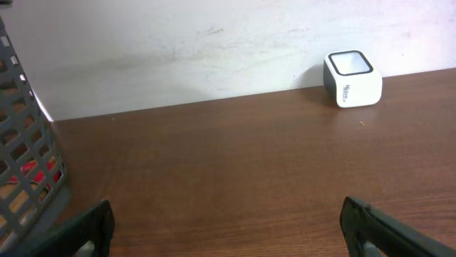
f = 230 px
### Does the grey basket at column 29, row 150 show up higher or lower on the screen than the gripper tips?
Higher.

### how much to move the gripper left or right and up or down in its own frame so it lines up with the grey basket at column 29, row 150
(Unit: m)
Left 0.256 metres, then down 0.082 metres.

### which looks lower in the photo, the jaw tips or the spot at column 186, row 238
The spot at column 186, row 238.

